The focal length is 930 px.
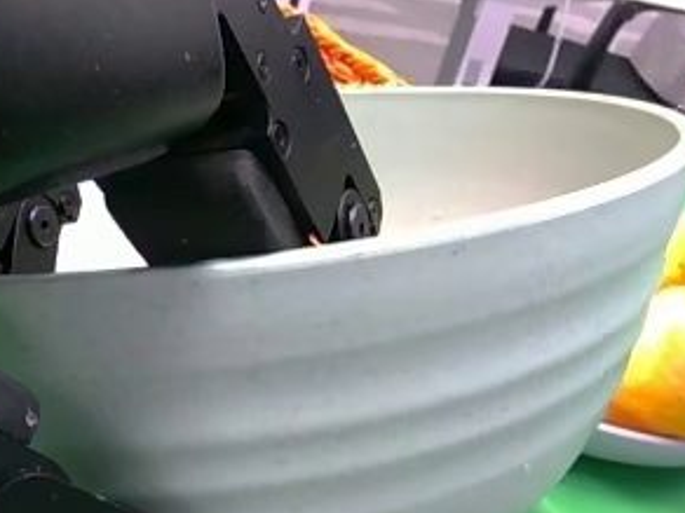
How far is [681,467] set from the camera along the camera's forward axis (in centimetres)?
36.2

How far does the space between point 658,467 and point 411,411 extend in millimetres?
259

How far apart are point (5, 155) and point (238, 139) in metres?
0.04

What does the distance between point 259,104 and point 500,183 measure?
0.458 feet

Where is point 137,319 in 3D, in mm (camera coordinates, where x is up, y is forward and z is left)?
(-8, 117, 27)

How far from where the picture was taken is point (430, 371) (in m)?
0.13

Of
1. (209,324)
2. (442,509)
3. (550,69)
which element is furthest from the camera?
(550,69)

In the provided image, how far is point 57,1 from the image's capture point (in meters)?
0.08

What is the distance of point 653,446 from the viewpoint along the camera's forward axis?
0.33 meters

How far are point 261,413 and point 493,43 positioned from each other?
132.2cm

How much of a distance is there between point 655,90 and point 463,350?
1954 mm

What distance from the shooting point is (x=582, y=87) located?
187.2 cm

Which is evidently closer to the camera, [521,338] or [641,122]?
[521,338]

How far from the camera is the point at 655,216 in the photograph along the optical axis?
5.63 inches

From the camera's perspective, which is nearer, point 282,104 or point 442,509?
point 282,104

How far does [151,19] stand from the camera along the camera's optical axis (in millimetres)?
90

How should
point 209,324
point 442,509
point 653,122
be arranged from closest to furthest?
1. point 209,324
2. point 442,509
3. point 653,122

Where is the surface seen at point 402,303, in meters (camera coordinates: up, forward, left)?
(-0.006, 0.119, -0.007)

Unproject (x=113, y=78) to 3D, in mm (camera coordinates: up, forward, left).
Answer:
(16, 86, 21)

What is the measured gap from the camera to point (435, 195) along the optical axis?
25.7 cm

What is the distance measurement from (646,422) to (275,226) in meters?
0.24

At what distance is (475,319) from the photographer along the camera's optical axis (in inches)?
4.87

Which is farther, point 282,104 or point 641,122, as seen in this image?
point 641,122
